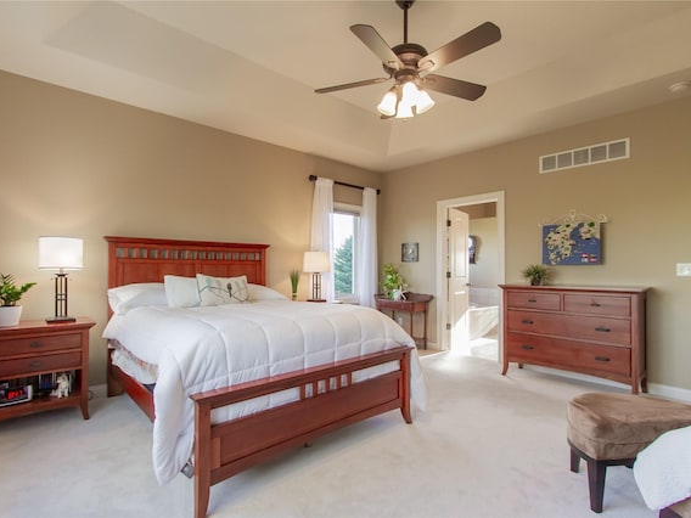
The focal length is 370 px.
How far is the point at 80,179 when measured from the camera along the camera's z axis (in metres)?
3.49

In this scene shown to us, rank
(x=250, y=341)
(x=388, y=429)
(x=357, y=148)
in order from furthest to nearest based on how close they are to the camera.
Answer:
(x=357, y=148)
(x=388, y=429)
(x=250, y=341)

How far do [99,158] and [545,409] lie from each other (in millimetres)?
4768

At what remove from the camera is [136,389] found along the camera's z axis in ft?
9.13

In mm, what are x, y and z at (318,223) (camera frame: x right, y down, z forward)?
(-400, -521, 5363)

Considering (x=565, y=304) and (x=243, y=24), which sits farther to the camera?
(x=565, y=304)

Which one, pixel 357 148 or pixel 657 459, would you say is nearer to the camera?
pixel 657 459

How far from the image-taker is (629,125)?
385 cm

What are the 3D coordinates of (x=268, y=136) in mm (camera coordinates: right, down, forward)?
(-980, -1547, 4674)

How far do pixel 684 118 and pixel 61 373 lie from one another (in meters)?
6.02

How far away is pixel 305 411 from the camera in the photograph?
7.52 feet

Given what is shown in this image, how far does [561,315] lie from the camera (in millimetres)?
3856

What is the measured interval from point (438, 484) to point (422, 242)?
4059 mm

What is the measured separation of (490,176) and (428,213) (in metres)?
1.07

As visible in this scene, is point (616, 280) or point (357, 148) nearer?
point (616, 280)

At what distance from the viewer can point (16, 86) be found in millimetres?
3181

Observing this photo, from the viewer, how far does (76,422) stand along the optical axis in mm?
2902

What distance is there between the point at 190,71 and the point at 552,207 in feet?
13.6

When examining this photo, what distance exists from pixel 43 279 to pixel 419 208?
4.75 meters

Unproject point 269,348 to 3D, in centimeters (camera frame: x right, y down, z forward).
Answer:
(-46, 54, 223)

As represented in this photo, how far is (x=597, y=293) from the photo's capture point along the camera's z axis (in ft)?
11.8

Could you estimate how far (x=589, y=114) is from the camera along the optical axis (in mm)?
3949

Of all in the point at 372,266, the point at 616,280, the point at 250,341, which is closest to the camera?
the point at 250,341
